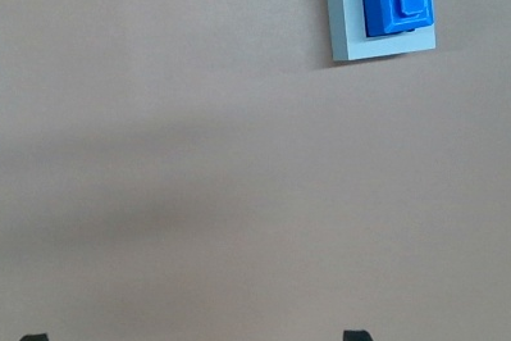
**Where do I need to move, side to side and up and down, to be pointing at the small bright blue plastic block at (401, 17) in mm? A rough figure will do.**
right: 169 millimetres / up: 148 millimetres

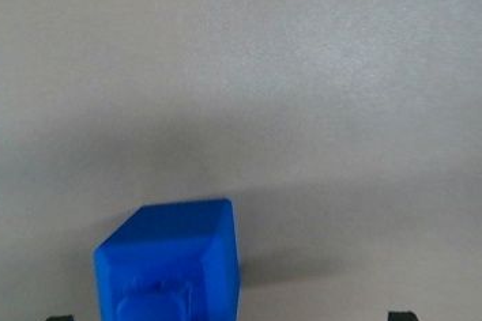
**Where do I need to move, side to side and up and down, to be pointing at the small bright blue plastic block at (169, 268) in mm? A rough figure will do.**
left: 26 millimetres / up: 0 millimetres

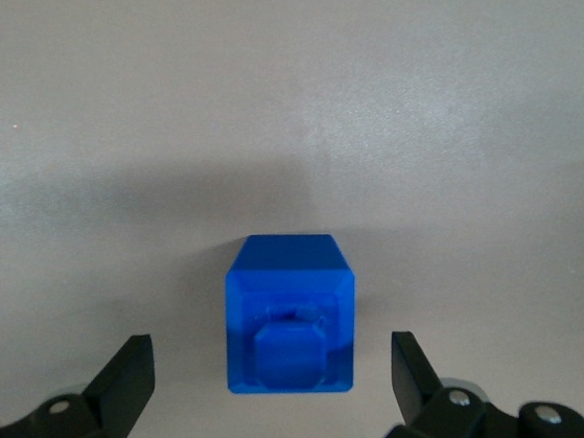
**Where do I need to move, side to side and up and down, to be pointing at the small bright blue plastic block in mm? A rough figure will do.**
right: 6 millimetres / up: 23 millimetres

